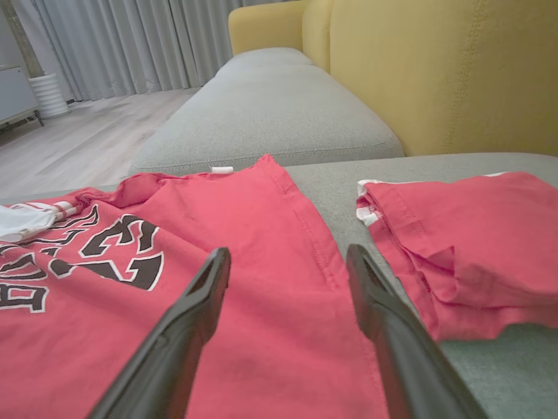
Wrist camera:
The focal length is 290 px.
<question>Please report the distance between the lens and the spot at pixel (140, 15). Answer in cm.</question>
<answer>308.6cm</answer>
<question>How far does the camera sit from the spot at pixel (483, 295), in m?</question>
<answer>0.138m</answer>
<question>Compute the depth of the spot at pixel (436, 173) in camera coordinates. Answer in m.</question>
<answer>0.328m</answer>
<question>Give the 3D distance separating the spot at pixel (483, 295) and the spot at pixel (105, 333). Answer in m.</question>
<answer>0.213m</answer>
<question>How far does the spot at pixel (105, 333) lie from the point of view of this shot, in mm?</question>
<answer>170mm</answer>
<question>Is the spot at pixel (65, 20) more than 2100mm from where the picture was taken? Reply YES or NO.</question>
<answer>YES</answer>
